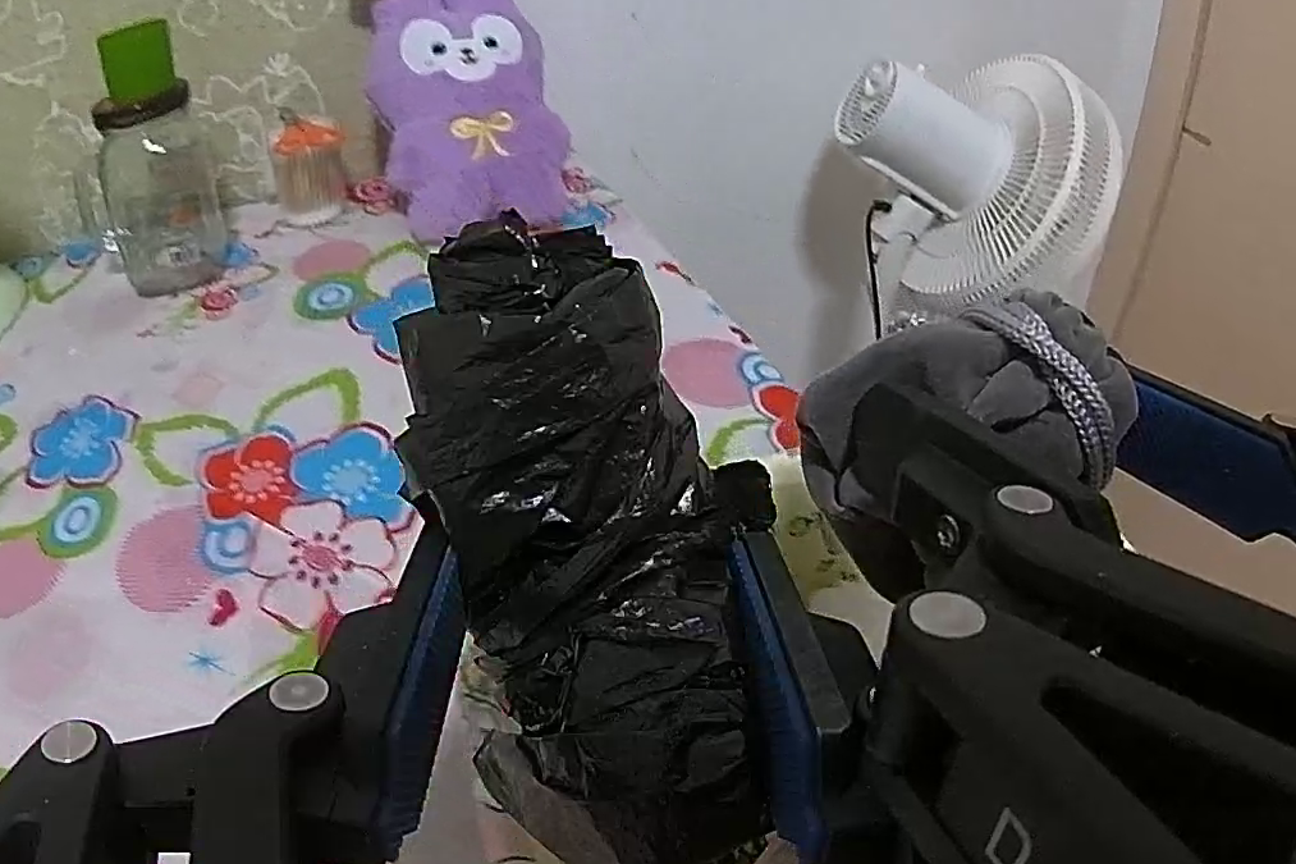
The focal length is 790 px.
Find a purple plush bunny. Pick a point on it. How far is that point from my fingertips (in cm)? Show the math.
Where the fingertips would meet: pixel (590, 547), depth ≈ 13.1 cm
Purple plush bunny: pixel (480, 142), depth ≈ 53.3 cm
Ahead = object depth − fingertip depth = 53.3 − 13.1 = 40.2 cm
Right of the fingertips ≈ -7.7 cm
Down from the fingertips ≈ -17.3 cm
Distance = √(ahead² + right² + down²) = √(40.2² + (-7.7)² + (-17.3)²) = 44.4 cm
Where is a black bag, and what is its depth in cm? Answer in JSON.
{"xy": [552, 449], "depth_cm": 10.3}
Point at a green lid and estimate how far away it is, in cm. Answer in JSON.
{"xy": [138, 50], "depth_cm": 42.0}
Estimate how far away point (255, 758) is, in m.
0.06
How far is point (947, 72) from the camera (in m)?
0.82
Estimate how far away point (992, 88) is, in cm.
68.8
